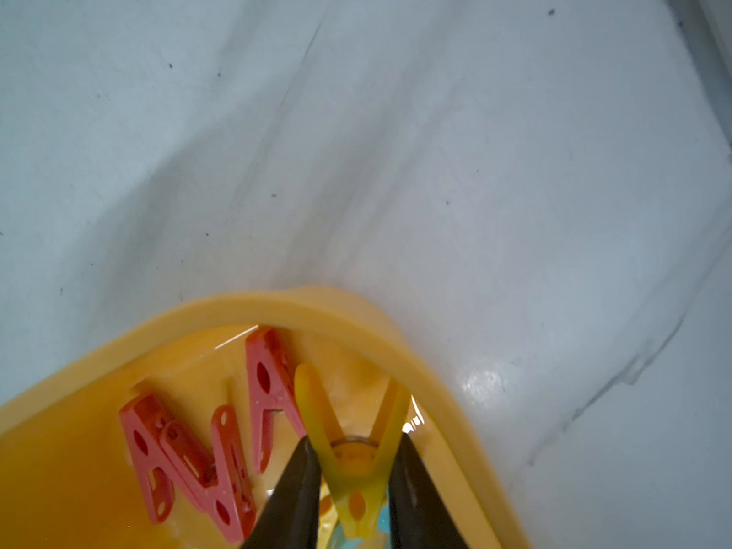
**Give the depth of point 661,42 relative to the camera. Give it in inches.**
4.0

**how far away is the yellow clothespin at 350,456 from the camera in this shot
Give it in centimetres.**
8.0

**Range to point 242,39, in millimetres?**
109

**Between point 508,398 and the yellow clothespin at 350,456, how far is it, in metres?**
0.075

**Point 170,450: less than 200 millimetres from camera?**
yes

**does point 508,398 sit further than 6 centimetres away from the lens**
yes

